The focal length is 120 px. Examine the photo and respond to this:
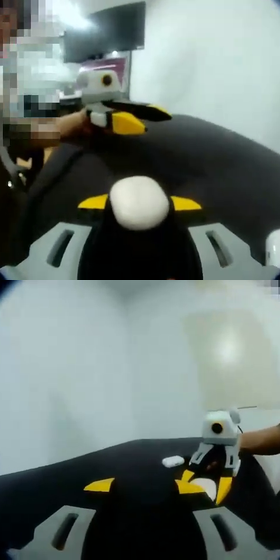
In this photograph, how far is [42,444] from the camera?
398mm

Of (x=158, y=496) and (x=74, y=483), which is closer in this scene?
(x=158, y=496)

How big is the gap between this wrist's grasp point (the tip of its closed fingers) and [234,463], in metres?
0.165

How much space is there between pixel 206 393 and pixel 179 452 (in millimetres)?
401

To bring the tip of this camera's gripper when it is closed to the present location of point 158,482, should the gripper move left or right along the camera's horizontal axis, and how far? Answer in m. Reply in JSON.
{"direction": "right", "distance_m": 0.036}

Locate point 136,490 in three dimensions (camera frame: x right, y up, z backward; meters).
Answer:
(-0.008, -0.137, -0.212)

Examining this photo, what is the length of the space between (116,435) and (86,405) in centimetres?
26.7

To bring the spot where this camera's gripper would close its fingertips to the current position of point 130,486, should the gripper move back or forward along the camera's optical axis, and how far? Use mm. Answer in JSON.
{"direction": "forward", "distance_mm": 108}

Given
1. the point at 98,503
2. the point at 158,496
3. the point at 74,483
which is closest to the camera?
the point at 98,503

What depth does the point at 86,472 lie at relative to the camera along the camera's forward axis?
31.9cm

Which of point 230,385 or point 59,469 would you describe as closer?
point 59,469

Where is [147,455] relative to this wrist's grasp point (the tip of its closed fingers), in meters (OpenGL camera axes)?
(0.025, -0.079, -0.327)

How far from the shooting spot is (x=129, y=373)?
87.9 centimetres

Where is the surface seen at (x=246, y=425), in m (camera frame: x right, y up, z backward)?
(0.592, -0.023, -0.493)

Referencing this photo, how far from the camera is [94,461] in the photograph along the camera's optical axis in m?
0.435

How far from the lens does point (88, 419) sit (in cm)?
60.3

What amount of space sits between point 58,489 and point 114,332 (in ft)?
3.198

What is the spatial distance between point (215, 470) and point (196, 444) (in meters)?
0.295

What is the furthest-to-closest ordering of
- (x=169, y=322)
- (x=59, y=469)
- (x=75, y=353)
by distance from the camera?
(x=169, y=322), (x=75, y=353), (x=59, y=469)

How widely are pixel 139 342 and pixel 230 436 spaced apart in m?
0.898

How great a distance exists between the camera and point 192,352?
2.036ft

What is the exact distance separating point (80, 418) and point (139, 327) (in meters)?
0.826

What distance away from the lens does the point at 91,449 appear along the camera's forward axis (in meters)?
0.602

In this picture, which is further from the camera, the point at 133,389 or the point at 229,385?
the point at 133,389

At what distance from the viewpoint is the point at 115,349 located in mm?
758

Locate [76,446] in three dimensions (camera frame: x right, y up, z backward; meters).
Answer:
(-0.311, -0.127, -0.533)

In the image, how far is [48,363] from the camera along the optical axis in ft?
1.351
